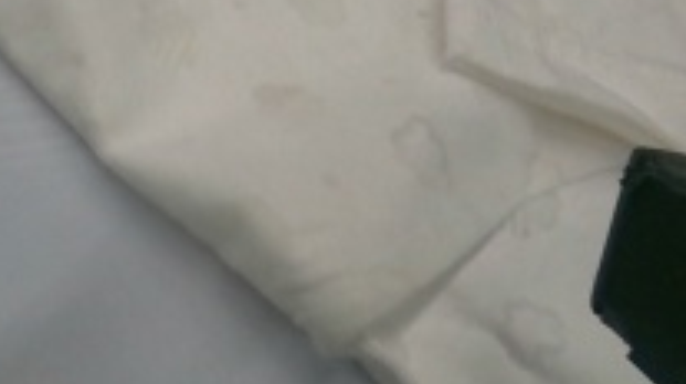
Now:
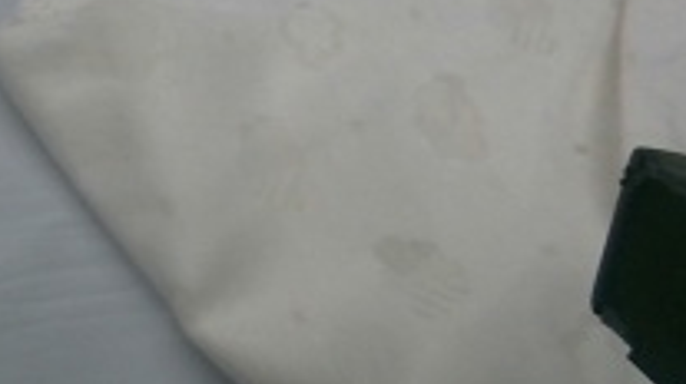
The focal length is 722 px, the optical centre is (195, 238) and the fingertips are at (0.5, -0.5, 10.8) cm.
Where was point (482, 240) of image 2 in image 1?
[339, 81]
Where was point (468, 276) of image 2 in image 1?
[326, 104]
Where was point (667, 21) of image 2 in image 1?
out of view
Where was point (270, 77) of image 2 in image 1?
out of view
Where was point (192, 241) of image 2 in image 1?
[102, 85]
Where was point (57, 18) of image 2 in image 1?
out of view
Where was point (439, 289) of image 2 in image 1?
[302, 114]
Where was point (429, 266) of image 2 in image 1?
[296, 102]
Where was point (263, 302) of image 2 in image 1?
[161, 131]
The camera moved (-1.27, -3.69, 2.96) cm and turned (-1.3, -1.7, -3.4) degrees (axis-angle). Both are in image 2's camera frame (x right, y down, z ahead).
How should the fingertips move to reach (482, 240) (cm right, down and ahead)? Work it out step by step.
Match in image 1: (339, 81)
Lens distortion: small
With the camera's turn undone = (339, 81) rotated by (1.3, 1.7, 3.4) degrees = (372, 72)
Parallax in y = 72 − 240 = -168 px
Pixels from centre = 72 − 238 = -166 px
Depth = (focal length × move down − pixels from centre × move ahead) / parallax = (722 × (-3.69) − (-166) × 2.96) / (-168) = (-2664.18 − (-491.36)) / (-168) = -2172.82 / (-168) = 12.9 cm
Right of the camera = (x − centre x) × depth / focal length = (482 − 195) × 12.9 / 722 = 5.1 cm
Down from the camera = (y − centre y) × depth / focal length = (240 − 238) × 12.9 / 722 = 0.0 cm
Offset = (right, down, depth) − fingertips = (5.1, 0.0, 12.9) − (0.5, -0.5, 10.8) = (4.6, 0.5, 2.1) cm
Would closing now pinch that exact spot? no
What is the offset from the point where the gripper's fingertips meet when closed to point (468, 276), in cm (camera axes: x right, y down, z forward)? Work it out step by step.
Match in image 1: (326, 104)
Lens distortion: small
With the camera's turn undone = (326, 104) rotated by (1.3, 1.7, 3.4) degrees = (357, 95)
Parallax in y = 95 − 276 = -181 px
Pixels from centre = 95 − 238 = -143 px
Depth = (focal length × move down − pixels from centre × move ahead) / parallax = (722 × (-3.69) − (-143) × 2.96) / (-181) = (-2664.18 − (-423.28)) / (-181) = -2240.9 / (-181) = 12.4 cm
Right of the camera = (x − centre x) × depth / focal length = (468 − 195) × 12.4 / 722 = 4.7 cm
Down from the camera = (y − centre y) × depth / focal length = (276 − 238) × 12.4 / 722 = 0.7 cm
Offset = (right, down, depth) − fingertips = (4.7, 0.7, 12.4) − (0.5, -0.5, 10.8) = (4.2, 1.2, 1.6) cm
Would closing now pinch that exact spot? maybe
